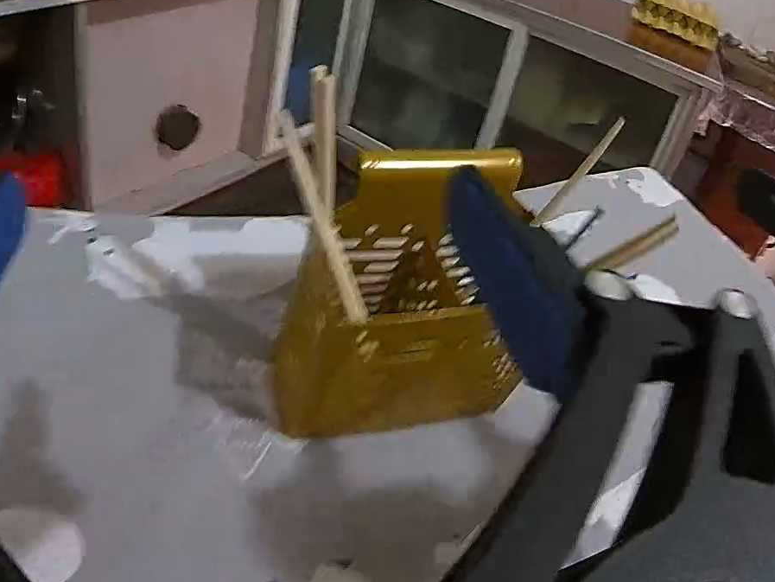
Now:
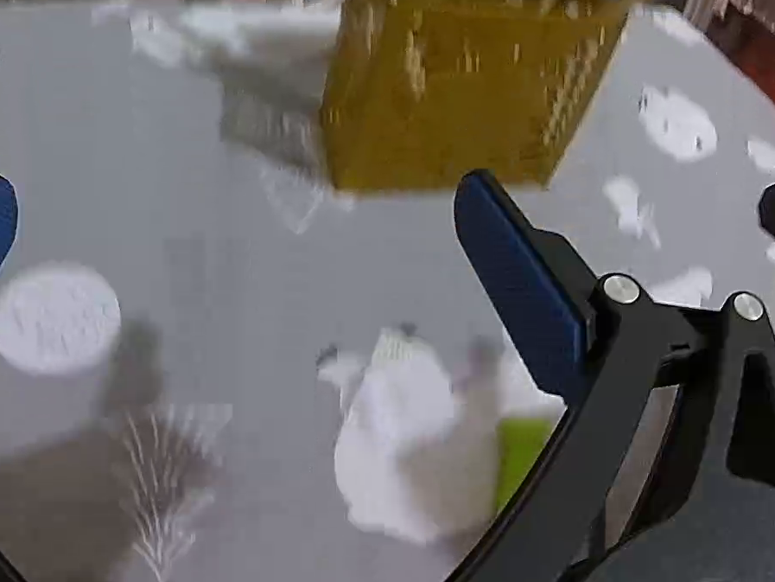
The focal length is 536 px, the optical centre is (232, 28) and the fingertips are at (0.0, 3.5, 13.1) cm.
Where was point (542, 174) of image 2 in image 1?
[490, 405]
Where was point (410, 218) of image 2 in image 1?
[356, 464]
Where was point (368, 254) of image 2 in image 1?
[312, 499]
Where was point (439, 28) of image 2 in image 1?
[386, 334]
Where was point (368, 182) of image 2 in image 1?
[317, 430]
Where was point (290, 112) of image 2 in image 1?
[244, 357]
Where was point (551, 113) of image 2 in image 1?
[498, 369]
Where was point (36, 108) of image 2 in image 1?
out of view
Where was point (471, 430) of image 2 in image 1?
out of view
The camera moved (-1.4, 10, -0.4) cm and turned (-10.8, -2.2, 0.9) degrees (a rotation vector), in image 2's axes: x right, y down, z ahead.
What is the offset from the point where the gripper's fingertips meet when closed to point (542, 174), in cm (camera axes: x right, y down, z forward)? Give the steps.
Match in image 1: (490, 405)
Lens distortion: too large to triangulate
Depth by eye ~ 29.6 cm
Right of the camera ~ 20.1 cm
Down from the camera ~ 9.4 cm
Offset = (right, down, depth) - fingertips = (20.1, 9.4, 29.6) - (0.0, 3.5, 13.1) = (20.1, 5.9, 16.5) cm
Between the fingers? no
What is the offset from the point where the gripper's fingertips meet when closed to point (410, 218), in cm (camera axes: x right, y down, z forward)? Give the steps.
Match in image 1: (356, 464)
Lens distortion: too large to triangulate
Depth by eye ~ 28.2 cm
Right of the camera ~ 10.2 cm
Down from the camera ~ 10.9 cm
Offset = (right, down, depth) - fingertips = (10.2, 10.9, 28.2) - (0.0, 3.5, 13.1) = (10.2, 7.4, 15.1) cm
Between the fingers? no
